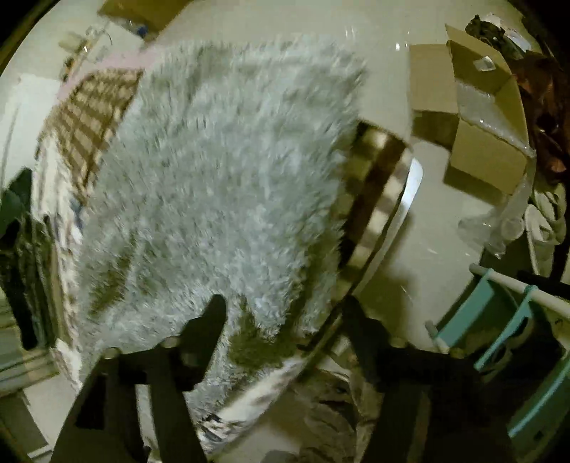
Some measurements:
**How far is the spot at (403,393) located from the spot at (140,364)?
A: 4.4 centimeters
B: 8.9 centimeters**
B

**How much distance separates the camera from the spot at (403,393)?
A: 4.6 centimeters
B: 7.6 centimeters
C: 20.4 centimeters
D: 12.4 centimeters**
A

**what depth is the spot at (409,367) at
A: 13.6 centimeters
B: 5.6 centimeters
C: 8.8 centimeters**
B

**Does the spot at (140,364) sit beyond the 4 centimeters mark from the camera?
A: No
B: Yes**
B

**What's the length of the vector from the spot at (410,394) to the spot at (409,367) (centimeters)?**
1.3 centimeters.

**distance camera the spot at (410,394)
A: 6.7 centimeters
B: 4.4 centimeters**
B

